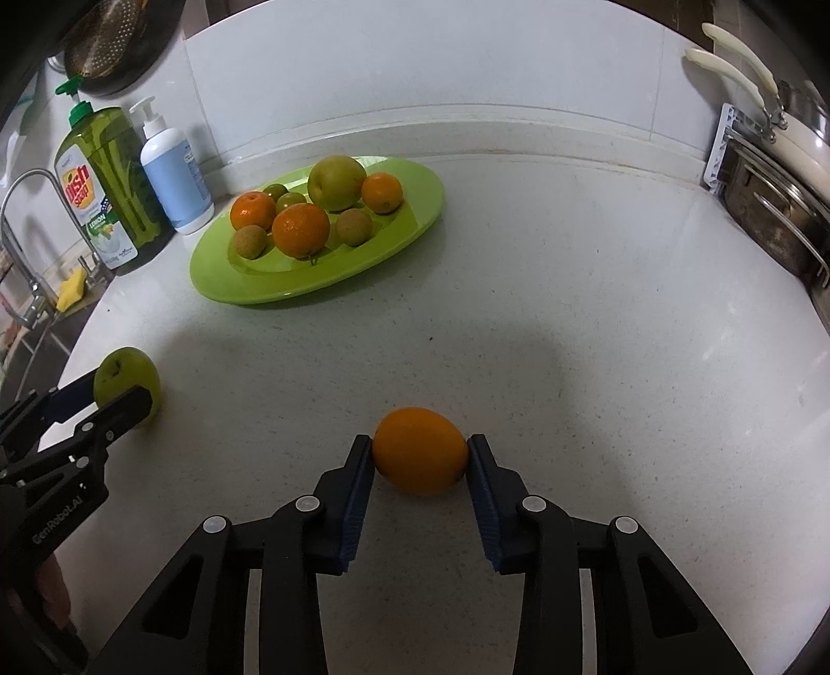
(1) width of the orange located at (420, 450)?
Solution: 1.4 inches
